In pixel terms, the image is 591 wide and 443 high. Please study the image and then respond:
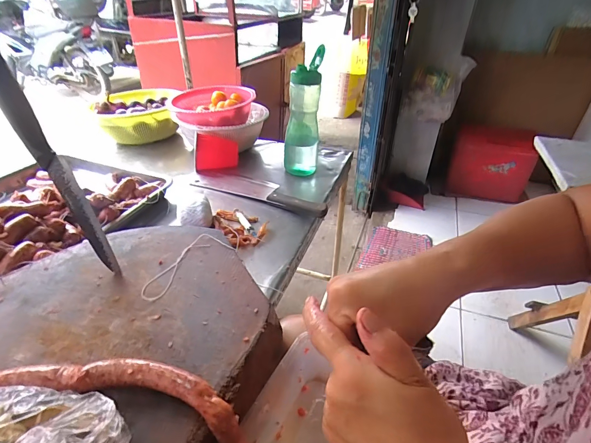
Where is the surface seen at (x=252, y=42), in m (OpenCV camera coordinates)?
(-0.270, -1.113, 2.083)

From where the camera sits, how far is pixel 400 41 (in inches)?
55.03

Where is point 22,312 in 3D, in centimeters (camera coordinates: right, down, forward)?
(-32.2, 10.7, 39.6)

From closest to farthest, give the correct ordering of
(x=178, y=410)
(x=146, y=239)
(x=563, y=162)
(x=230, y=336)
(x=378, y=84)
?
1. (x=178, y=410)
2. (x=230, y=336)
3. (x=146, y=239)
4. (x=563, y=162)
5. (x=378, y=84)

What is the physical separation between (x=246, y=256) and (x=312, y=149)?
35.1cm

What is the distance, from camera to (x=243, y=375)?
0.339 m

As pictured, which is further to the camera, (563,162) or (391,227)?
(391,227)

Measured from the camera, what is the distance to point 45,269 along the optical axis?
465 millimetres

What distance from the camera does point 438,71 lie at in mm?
1677

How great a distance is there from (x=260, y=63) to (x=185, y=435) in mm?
1730

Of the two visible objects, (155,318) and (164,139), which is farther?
(164,139)

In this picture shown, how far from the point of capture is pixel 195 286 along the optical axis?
0.429 meters

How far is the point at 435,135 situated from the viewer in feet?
6.523

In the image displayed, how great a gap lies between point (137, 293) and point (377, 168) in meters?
1.724

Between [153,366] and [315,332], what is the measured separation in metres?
0.177

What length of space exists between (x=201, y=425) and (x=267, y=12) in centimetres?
230.0

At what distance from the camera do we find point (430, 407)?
0.196 metres

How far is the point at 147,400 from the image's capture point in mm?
311

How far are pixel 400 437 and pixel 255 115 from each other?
98.5cm

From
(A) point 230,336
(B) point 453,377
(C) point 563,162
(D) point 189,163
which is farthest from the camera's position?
(D) point 189,163

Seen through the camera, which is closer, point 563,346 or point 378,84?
point 563,346

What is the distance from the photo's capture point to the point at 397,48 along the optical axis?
1.421 m

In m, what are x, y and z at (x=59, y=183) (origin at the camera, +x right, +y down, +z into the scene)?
(-0.269, -0.043, 0.382)
